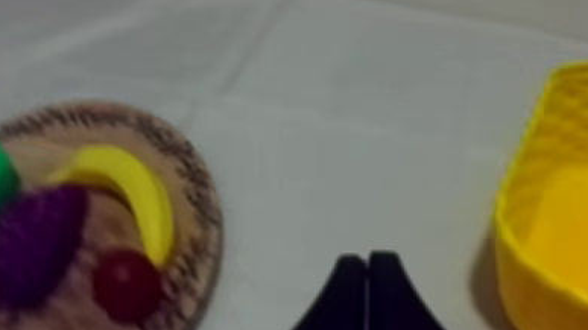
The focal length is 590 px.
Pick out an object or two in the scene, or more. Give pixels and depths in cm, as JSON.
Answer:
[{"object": "banana", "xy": [134, 196], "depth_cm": 43.4}, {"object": "small red fruit", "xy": [126, 285], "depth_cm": 38.0}]

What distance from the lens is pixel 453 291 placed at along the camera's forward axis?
0.407 metres

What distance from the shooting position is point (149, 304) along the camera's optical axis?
1.291 feet

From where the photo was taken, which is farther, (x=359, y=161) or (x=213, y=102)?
(x=213, y=102)

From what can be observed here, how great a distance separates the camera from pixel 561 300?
0.967ft

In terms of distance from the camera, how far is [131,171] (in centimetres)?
44.9

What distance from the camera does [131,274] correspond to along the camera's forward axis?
1.253ft

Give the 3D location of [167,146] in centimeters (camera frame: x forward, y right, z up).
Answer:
(50.0, -10.8, 1.5)

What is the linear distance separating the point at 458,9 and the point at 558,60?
12.5 cm

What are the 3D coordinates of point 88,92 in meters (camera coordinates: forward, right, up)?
(0.567, -0.208, 0.070)

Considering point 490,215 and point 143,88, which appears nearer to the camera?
point 490,215

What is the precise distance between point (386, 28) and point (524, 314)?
36.0 centimetres

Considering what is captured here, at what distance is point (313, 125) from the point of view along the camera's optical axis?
52.0 centimetres

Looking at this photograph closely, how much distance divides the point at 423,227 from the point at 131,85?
0.314 meters

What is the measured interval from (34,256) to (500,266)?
32.2 cm

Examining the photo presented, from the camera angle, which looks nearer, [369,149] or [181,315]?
[181,315]

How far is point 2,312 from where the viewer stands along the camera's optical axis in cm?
41.3

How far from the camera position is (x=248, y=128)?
1.708 feet
